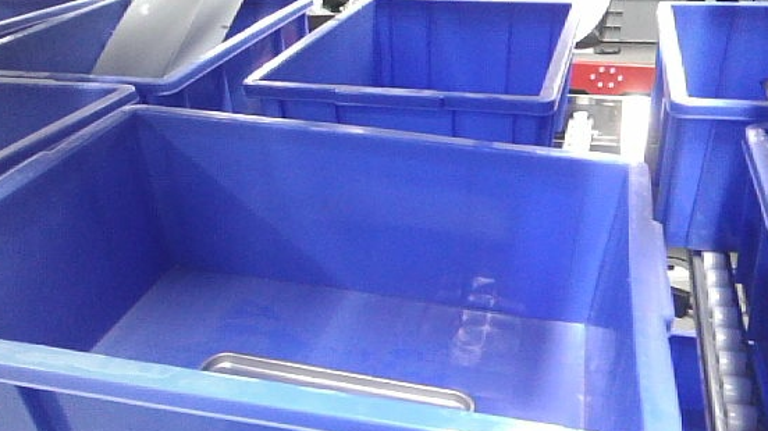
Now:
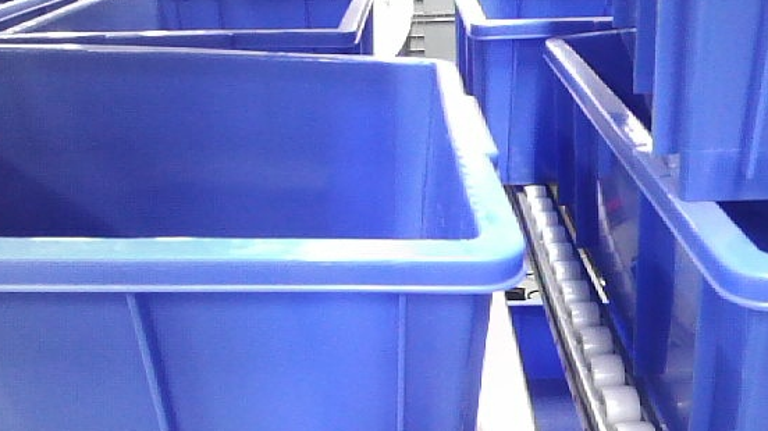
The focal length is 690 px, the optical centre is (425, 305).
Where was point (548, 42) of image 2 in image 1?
[749, 132]
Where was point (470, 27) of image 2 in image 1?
[670, 101]
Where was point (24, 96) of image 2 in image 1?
[270, 159]
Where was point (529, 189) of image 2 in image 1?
[707, 256]
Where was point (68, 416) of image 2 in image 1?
out of view
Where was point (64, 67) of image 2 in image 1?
[304, 140]
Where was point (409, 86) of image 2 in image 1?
[599, 182]
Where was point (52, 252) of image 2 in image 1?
[313, 405]
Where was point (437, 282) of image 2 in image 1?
out of view
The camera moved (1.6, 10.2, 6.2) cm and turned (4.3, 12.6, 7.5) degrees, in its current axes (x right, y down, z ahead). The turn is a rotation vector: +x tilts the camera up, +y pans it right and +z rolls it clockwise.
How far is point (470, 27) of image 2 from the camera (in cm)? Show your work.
Match in image 1: (670, 101)
Lens distortion: small
Corrected for the turn = (670, 101) rotated by (-4.3, -12.6, -7.5) degrees = (483, 146)
Parallax in y = 146 − 27 = 119 px
Pixels from centre = 146 − 305 = -159 px
Depth = (focal length × move down − pixels from centre × move ahead) / parallax = (690 × 10.2 − (-159) × 6.2) / 119 = (7038 − (-985.8)) / 119 = 8023.8 / 119 = 67.4 cm
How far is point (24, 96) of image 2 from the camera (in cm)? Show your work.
Match in image 1: (270, 159)
Lens distortion: small
Corrected for the turn = (270, 159) rotated by (-4.3, -12.6, -7.5) degrees = (87, 236)
Parallax in y = 236 − 96 = 140 px
Pixels from centre = 236 − 305 = -69 px
Depth = (focal length × move down − pixels from centre × move ahead) / parallax = (690 × 10.2 − (-69) × 6.2) / 140 = (7038 − (-427.8)) / 140 = 7465.8 / 140 = 53.3 cm
